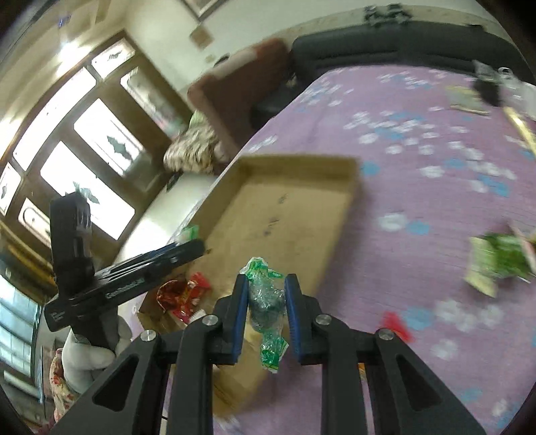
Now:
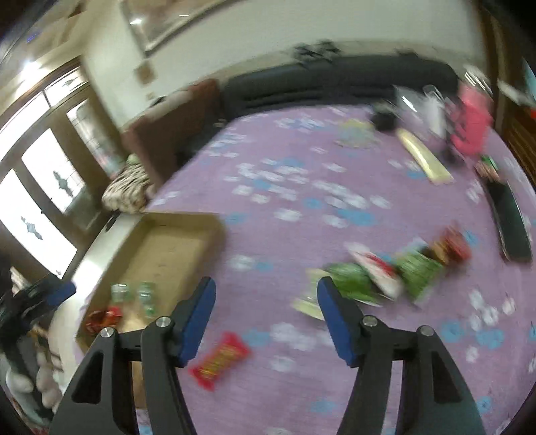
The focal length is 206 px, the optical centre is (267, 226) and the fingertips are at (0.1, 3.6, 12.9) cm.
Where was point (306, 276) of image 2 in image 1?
[466, 244]
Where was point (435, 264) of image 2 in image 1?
out of view
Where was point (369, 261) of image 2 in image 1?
[519, 235]
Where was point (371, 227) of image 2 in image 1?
[509, 199]
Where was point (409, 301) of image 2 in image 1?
out of view
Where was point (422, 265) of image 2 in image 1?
out of view
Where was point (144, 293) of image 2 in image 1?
[253, 256]
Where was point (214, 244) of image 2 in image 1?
[358, 195]
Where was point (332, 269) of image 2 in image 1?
[497, 239]
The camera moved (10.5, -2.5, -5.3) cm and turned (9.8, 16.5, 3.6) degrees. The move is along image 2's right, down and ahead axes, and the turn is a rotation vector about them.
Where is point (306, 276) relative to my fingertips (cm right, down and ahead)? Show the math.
Match in image 1: (466, 244)
Lens distortion: too large to triangulate
Estimated depth ≈ 22.6 cm
Right of the camera ≈ 4.5 cm
Down from the camera ≈ 5.7 cm
Offset = (right, down, depth) - fingertips = (4.5, 5.7, 22.6) - (0.1, 3.6, 12.9) = (4.4, 2.1, 9.7) cm
Between the fingers? no
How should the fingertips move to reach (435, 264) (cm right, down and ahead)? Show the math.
Match in image 1: out of view, so can't triangulate
Estimated depth ≈ 15.4 cm
Right of the camera ≈ 17.0 cm
Down from the camera ≈ 3.8 cm
Offset = (right, down, depth) - fingertips = (17.0, 3.8, 15.4) - (0.1, 3.6, 12.9) = (16.9, 0.2, 2.5) cm
Between the fingers? no
